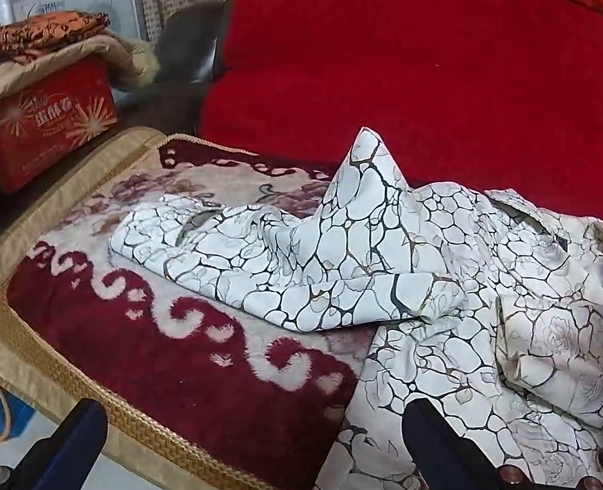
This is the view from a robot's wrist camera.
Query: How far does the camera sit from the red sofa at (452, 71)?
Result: 51 cm
